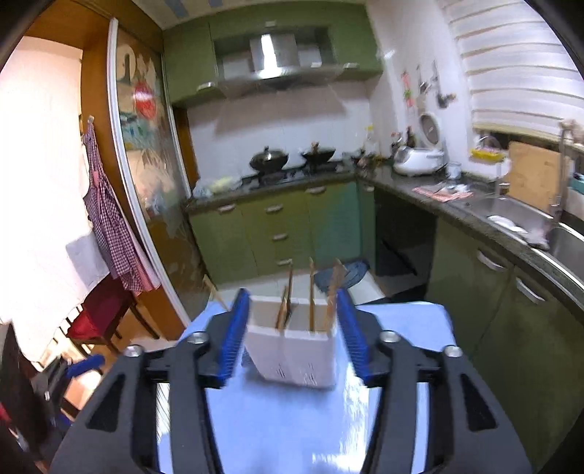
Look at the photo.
From the camera's viewpoint, the farther of the spot at (128, 179) and the spot at (165, 268) is the spot at (165, 268).
The estimated distance from the spot at (394, 230) to the spot at (189, 97) is 69.1 in.
The camera sees the spot at (450, 179) at a depth of 40.3 in.
Comparing the spot at (210, 269) and the spot at (233, 85), the smaller distance from the camera belongs to the spot at (233, 85).
The z-distance from the camera to the spot at (394, 230) is 46.3 in.
